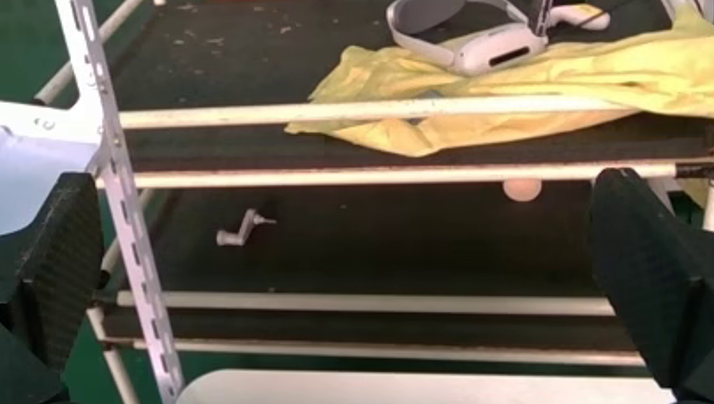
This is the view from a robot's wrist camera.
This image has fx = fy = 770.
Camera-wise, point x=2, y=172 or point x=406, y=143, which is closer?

Closer: point x=2, y=172

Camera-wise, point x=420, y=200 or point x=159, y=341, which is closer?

Closer: point x=159, y=341

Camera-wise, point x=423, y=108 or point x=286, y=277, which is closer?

Closer: point x=423, y=108

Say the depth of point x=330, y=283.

Somewhere near 141.8cm.

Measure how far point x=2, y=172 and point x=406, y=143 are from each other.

They're about 63.7cm apart.

